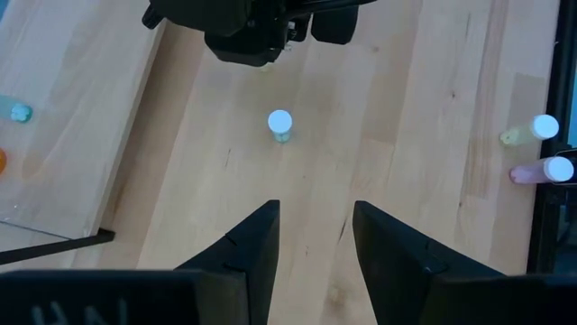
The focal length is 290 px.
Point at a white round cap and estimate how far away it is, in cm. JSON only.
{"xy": [557, 166], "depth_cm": 31.6}
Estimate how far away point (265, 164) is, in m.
0.381
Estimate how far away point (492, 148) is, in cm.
38.1
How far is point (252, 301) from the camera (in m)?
0.065
